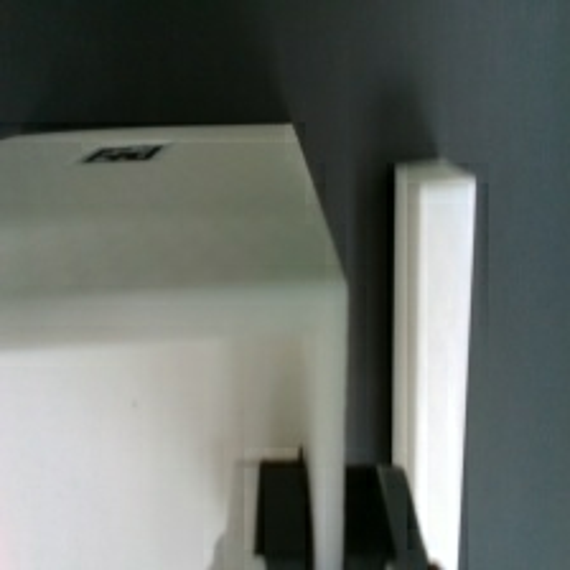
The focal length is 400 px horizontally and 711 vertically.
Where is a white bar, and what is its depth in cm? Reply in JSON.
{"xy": [433, 199], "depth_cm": 14.8}
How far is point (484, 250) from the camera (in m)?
0.184
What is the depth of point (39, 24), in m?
0.158
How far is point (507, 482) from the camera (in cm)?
20.5
